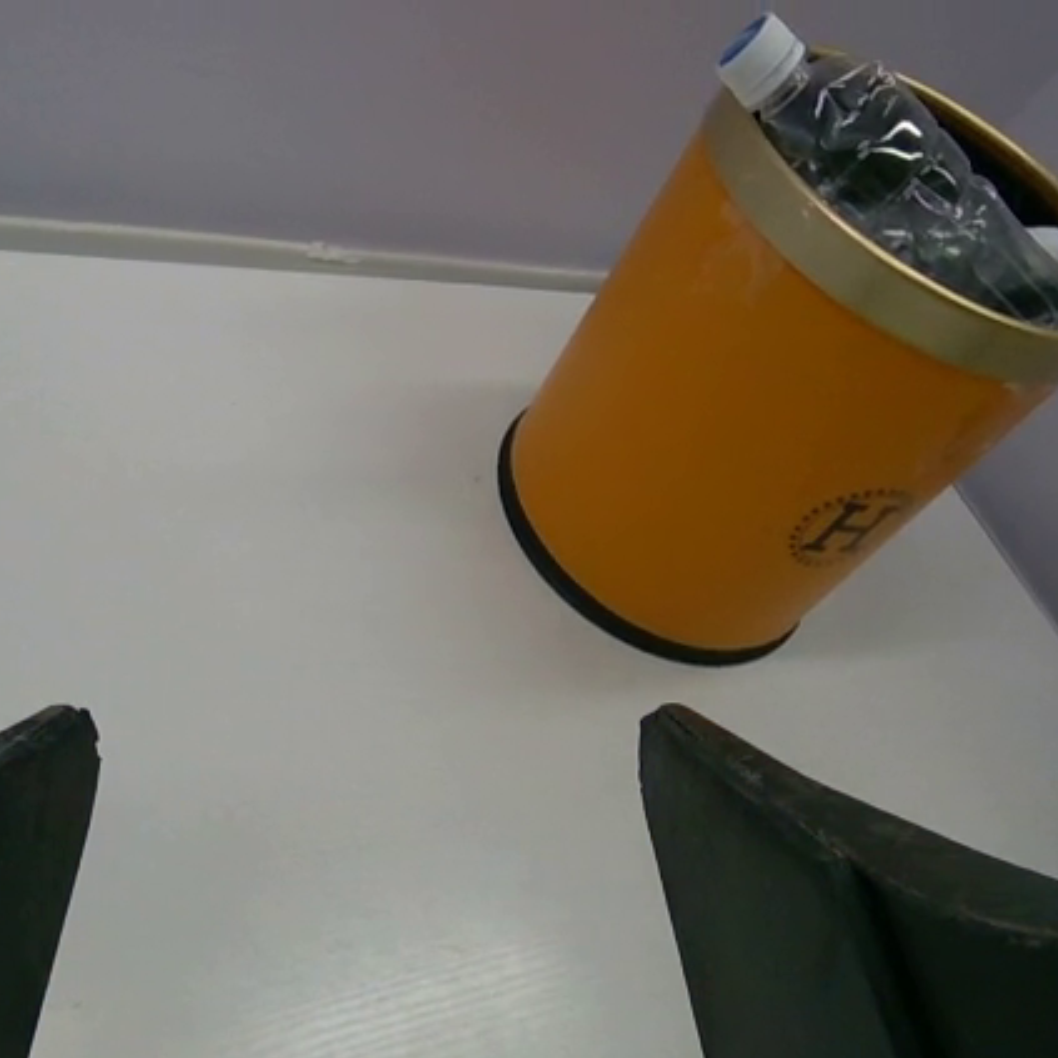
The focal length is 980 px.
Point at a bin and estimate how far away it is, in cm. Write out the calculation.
Pixel: (764, 393)
Edge pixels: (648, 212), (920, 506)
Span in pixels = √((920 - 648)² + (506 - 212)²) = 401 px
Physical span ≈ 20.0 cm
Depth = focal length × physical span / span in pixels = 980 × 20.0 / 401 = 48.9 cm
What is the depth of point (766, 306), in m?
0.426
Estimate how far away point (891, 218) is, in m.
0.407
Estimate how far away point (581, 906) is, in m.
0.476
